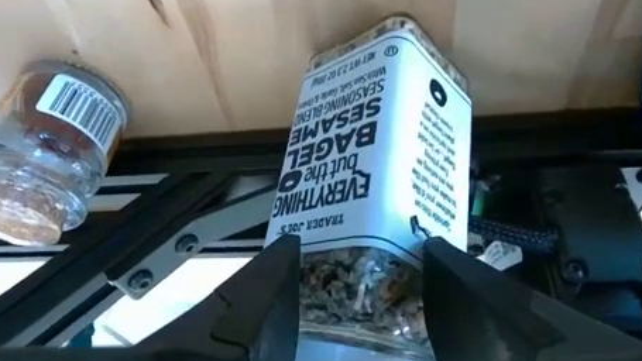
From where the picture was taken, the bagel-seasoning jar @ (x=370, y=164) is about 11.0 centimetres away.
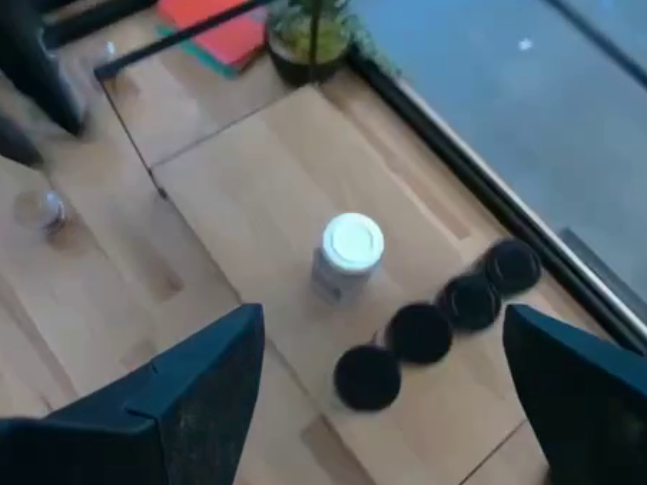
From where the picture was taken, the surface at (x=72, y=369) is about 43.4 centimetres away.
